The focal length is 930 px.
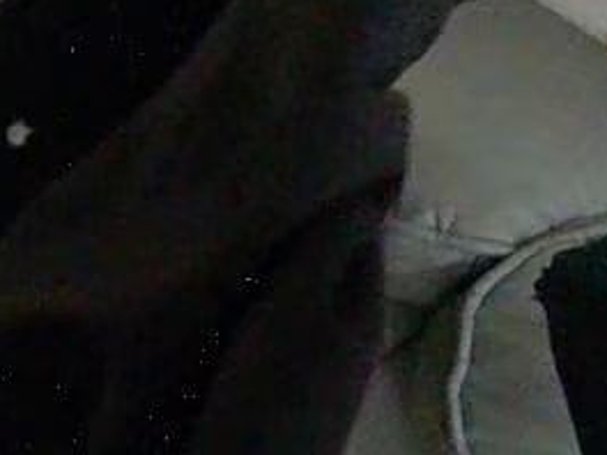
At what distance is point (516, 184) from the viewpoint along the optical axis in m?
0.506

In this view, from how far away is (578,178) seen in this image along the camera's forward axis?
0.528 metres

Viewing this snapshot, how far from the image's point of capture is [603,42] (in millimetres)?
590

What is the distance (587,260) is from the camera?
0.103m

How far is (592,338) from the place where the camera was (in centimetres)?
10.1

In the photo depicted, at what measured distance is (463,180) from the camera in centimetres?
48.9

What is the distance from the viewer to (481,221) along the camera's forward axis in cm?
47.5

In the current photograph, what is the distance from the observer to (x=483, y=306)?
43.6cm
